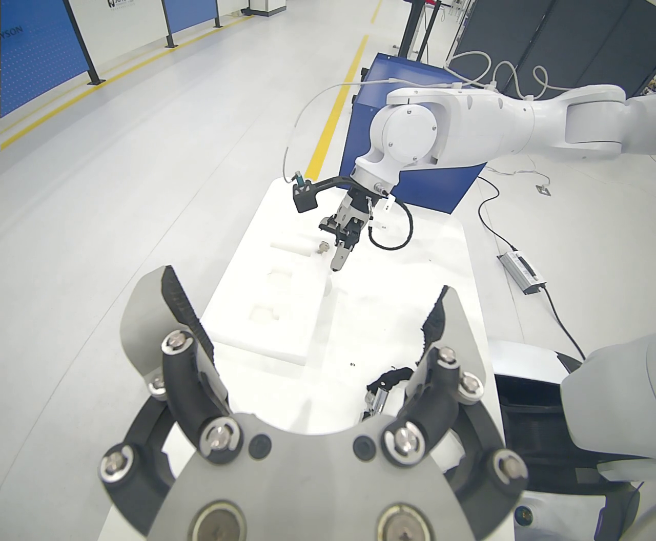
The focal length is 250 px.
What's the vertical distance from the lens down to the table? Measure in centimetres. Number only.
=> 46.3
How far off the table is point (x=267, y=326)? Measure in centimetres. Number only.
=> 3.1
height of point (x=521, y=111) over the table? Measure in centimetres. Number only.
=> 36.7
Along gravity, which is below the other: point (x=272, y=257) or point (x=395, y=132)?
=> point (x=272, y=257)
